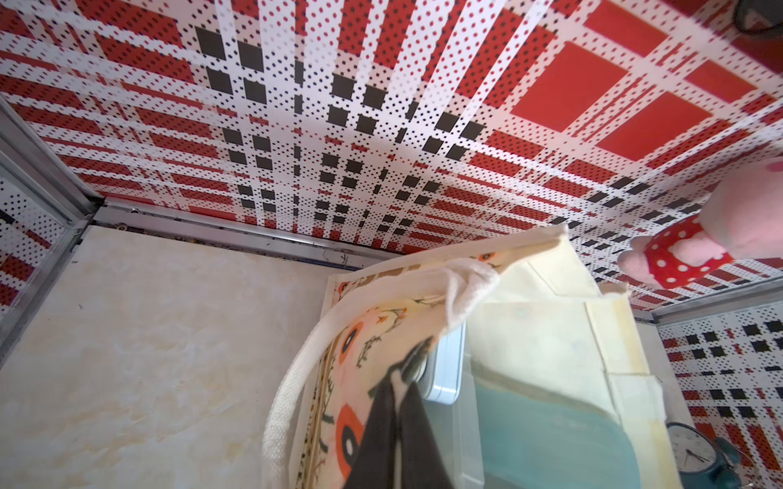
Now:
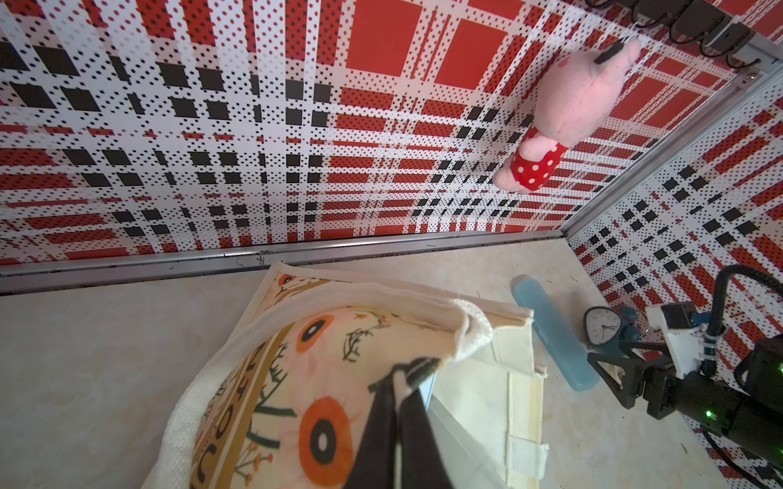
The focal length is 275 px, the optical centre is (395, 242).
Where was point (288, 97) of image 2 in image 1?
[437, 127]
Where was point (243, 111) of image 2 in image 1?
[388, 130]
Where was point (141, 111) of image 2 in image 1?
[299, 111]
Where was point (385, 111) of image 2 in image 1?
[526, 159]
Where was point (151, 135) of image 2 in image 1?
[298, 132]
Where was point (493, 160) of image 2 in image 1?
[613, 230]
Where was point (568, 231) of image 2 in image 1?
[661, 318]
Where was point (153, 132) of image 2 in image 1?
[301, 130]
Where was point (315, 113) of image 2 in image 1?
[454, 146]
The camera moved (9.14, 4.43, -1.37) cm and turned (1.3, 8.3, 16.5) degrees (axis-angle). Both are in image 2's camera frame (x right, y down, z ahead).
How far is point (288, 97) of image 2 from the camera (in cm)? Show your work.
Same point in image 1: (437, 127)
Lens distortion: small, but non-square pixels can throw off triangulation
Depth: about 31.6 cm
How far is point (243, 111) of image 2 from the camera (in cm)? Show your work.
Same point in image 1: (388, 130)
Lens distortion: small, but non-square pixels can throw off triangulation
Depth: about 31.5 cm
